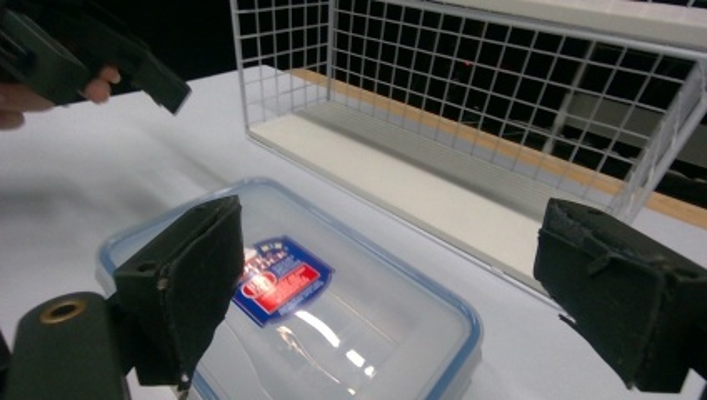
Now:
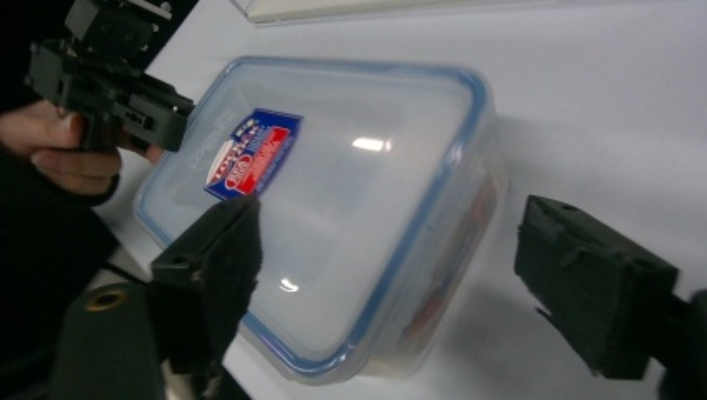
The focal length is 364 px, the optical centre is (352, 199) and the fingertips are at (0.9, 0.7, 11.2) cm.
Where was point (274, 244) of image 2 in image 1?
[293, 376]
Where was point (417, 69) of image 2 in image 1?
[429, 283]
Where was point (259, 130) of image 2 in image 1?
[287, 258]
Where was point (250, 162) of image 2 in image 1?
[275, 283]
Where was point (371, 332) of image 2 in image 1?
out of view
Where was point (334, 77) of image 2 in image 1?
[360, 251]
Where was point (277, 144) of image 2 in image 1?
[306, 280]
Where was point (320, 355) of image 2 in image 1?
out of view
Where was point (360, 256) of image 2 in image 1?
out of view
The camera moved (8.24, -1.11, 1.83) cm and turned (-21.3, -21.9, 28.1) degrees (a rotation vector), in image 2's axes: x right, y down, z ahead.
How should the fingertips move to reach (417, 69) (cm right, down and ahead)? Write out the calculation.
Same point in image 1: (429, 283)
Lens distortion: small
Corrected for the turn = (429, 283) rotated by (21.3, 21.9, -28.1) degrees = (595, 58)
Shift in x = 595 - 417 = 178 px
Pixels from centre = 595 - 352 = 243 px
Depth = (focal length × move right - pixels from centre × move ahead) / shift = (364 × 8.24 - 243 × 1.83) / 178 = (2999.36 - 444.69) / 178 = 2554.67 / 178 = 14.4 cm
Right of the camera = (x - centre x) × depth / focal length = (417 - 352) × 14.4 / 364 = 2.6 cm
Down from the camera = (y - centre y) × depth / focal length = (69 - 199) × 14.4 / 364 = -5.1 cm
From the fingertips = (right, down, depth) - fingertips = (2.6, -5.1, 14.4) - (0.9, 0.7, 11.2) = (1.7, -5.8, 3.2) cm
Would the fingertips close on that exact spot? no
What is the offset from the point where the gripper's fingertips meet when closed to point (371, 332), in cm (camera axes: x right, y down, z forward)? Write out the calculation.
Same point in image 1: out of view, so can't triangulate
Depth ≈ 11.2 cm
Right of the camera = (x - centre x) × depth / focal length = (371 - 352) × 11.2 / 364 = 0.6 cm
Down from the camera = (y - centre y) × depth / focal length = (332 - 199) × 11.2 / 364 = 4.1 cm
From the fingertips = (right, down, depth) - fingertips = (0.6, 4.1, 11.2) - (0.9, 0.7, 11.2) = (-0.3, 3.4, 0.0) cm
Would the fingertips close on that exact spot? no
